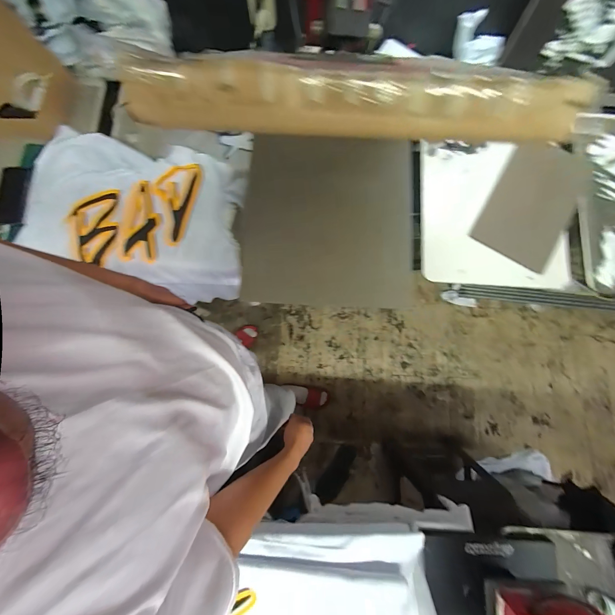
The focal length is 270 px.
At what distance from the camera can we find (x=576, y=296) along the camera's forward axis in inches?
57.67

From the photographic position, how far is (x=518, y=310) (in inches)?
58.28

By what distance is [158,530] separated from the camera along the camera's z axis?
8.56 inches

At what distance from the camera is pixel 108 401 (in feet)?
0.728

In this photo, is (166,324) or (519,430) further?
(519,430)

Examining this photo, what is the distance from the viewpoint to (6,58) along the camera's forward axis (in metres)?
0.708

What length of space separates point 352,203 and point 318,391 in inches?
38.79

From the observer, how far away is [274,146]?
60.6 cm

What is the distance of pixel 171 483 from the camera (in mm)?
241

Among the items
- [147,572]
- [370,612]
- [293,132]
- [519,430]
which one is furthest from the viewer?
[519,430]

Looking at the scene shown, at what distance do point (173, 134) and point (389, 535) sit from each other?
3.734 feet

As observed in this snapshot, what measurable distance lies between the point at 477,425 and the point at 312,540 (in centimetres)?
118.3

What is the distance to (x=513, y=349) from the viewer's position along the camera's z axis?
4.758ft

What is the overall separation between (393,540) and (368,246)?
718 millimetres

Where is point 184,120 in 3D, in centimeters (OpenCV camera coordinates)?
(-11.5, -17.7, 25.3)

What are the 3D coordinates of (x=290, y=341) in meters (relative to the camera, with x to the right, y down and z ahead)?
(-0.091, 0.178, 1.454)

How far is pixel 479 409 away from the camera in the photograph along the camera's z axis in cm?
139.6

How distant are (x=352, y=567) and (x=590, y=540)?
53.9 cm

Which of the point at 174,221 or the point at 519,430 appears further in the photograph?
the point at 519,430

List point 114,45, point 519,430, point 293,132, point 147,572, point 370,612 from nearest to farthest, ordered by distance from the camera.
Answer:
point 147,572 → point 293,132 → point 370,612 → point 114,45 → point 519,430

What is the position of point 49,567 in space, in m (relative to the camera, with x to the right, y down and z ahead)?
(-0.144, 0.145, 0.157)

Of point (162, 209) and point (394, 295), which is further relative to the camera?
point (394, 295)

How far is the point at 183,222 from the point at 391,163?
1.809 ft
